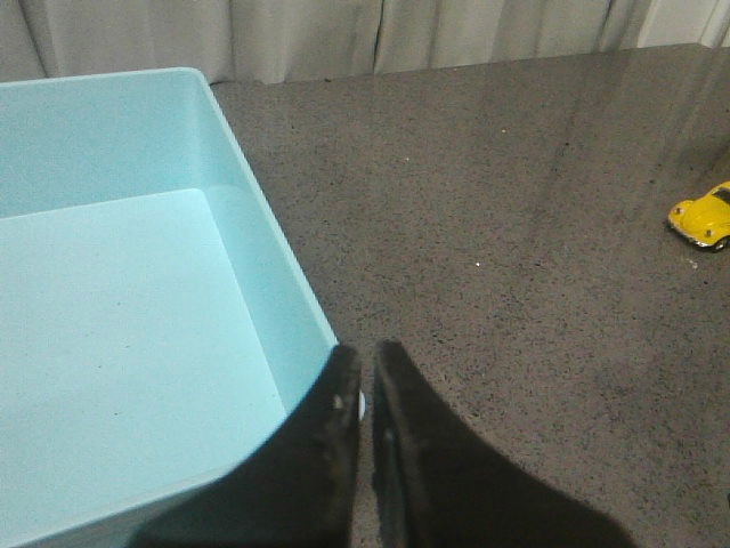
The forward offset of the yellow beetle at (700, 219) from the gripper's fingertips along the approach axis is 33.4 cm.
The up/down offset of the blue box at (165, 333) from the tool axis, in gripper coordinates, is 10.1 cm down.
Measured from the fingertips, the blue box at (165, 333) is 26.9 cm away.
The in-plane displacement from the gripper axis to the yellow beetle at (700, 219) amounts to 27.4 cm right and 6.4 cm down.
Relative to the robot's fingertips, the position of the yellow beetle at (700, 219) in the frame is higher.
